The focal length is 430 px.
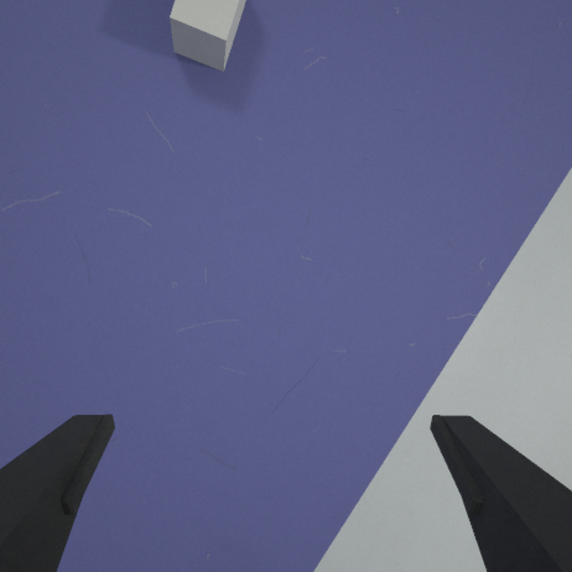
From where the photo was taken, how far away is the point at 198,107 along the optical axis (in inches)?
8.64

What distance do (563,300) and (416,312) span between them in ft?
4.038

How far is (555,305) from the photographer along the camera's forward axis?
1238 millimetres

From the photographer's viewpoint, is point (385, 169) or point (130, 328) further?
point (385, 169)

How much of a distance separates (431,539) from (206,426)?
1.208 meters

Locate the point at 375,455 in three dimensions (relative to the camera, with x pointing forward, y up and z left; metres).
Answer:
(0.235, -0.092, -0.049)

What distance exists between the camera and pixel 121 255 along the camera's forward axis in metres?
0.212

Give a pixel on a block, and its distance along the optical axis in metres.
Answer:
(209,6), 0.194 metres

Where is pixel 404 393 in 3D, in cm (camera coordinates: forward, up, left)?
(23.9, -5.9, -6.5)

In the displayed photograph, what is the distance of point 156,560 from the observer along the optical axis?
0.698 feet

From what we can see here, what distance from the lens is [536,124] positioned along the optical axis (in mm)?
255

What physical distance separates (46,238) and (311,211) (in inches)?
5.14

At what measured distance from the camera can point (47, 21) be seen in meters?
0.207

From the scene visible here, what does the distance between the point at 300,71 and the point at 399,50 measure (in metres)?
0.057

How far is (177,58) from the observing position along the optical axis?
218 mm

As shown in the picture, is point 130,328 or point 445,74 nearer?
point 130,328

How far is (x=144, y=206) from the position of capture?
0.702 feet
